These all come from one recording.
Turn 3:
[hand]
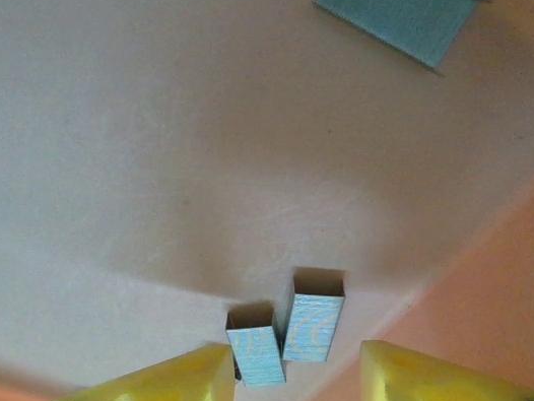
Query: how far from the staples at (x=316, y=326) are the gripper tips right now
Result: approx. 1 centimetre
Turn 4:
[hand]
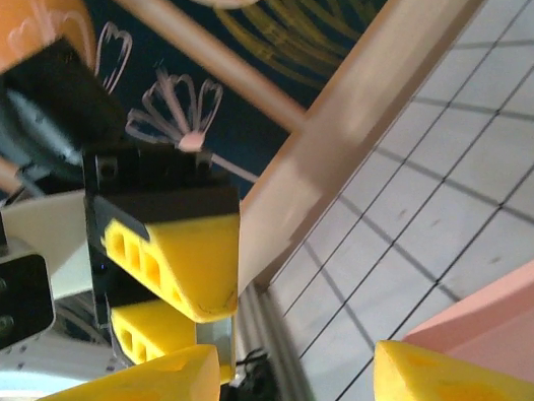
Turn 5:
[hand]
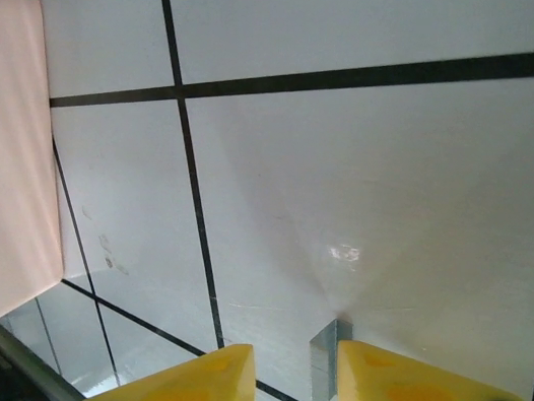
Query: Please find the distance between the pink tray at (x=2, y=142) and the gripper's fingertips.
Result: approx. 15 centimetres
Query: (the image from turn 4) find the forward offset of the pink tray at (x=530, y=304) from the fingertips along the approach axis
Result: approx. 19 centimetres
